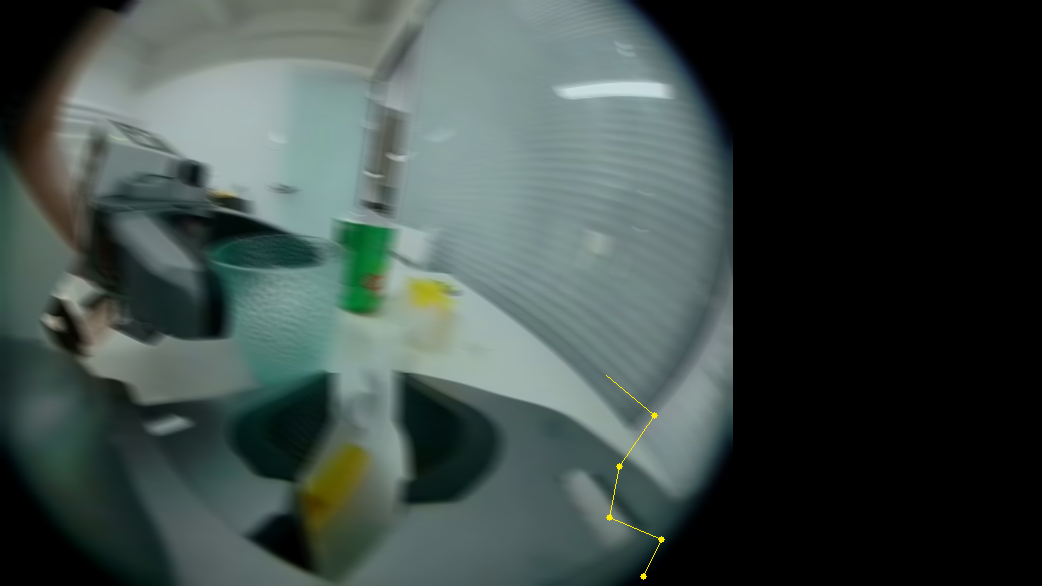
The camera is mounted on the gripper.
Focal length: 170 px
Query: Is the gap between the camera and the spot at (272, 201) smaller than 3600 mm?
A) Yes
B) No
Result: A
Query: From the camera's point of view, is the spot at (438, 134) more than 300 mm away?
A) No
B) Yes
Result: B
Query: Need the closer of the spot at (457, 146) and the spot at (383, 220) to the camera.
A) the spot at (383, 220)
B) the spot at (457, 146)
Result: A
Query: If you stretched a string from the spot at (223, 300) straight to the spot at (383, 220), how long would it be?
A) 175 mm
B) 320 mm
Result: A
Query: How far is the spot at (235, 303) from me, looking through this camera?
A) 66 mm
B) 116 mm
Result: A
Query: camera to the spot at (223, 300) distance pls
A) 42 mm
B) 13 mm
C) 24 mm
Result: A
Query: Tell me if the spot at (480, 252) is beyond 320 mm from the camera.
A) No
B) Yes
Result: B
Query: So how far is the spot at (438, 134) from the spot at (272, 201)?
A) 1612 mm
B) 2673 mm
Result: A
